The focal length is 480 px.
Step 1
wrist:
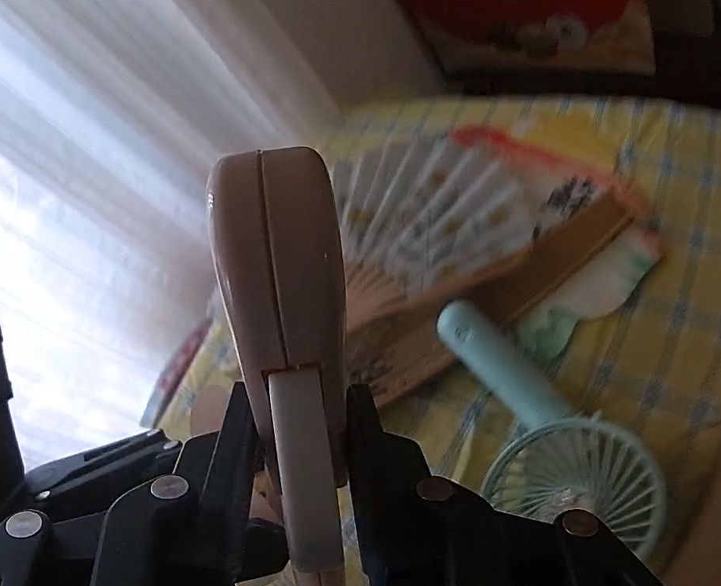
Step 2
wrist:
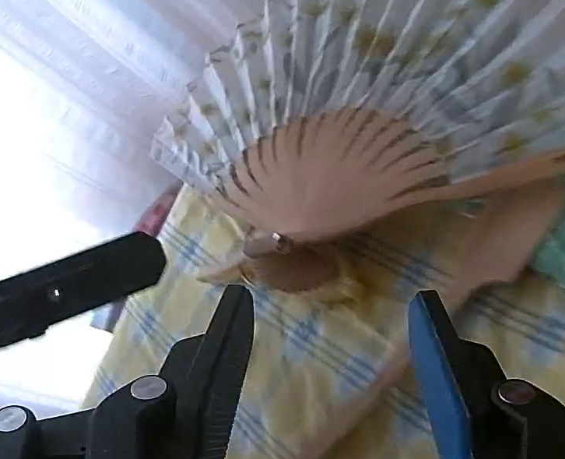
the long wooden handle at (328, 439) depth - 17.4 cm
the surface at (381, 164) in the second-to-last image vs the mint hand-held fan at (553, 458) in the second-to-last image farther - the surface at (381, 164) in the second-to-last image
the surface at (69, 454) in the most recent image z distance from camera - 7.0 cm
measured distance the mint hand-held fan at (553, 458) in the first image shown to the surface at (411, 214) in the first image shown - 18.6 cm
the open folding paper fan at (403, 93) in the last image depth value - 18.8 cm
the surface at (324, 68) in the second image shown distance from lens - 22.6 cm
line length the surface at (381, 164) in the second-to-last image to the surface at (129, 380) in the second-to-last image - 42.7 cm
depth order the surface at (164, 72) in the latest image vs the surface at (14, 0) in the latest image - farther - the surface at (164, 72) in the latest image
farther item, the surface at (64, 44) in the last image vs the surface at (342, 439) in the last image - the surface at (64, 44) in the last image
